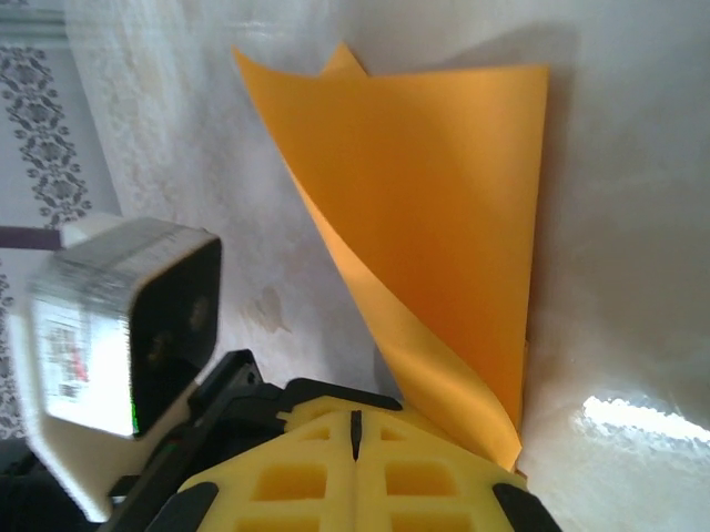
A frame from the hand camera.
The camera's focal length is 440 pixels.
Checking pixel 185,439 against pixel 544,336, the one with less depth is pixel 544,336.
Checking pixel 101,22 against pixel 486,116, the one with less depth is pixel 486,116.
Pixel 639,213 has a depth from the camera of 7.7 centimeters.
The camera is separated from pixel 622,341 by 8.6 centimeters.
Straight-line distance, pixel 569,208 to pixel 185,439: 12.3 centimeters.
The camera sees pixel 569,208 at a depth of 8.8 centimeters.
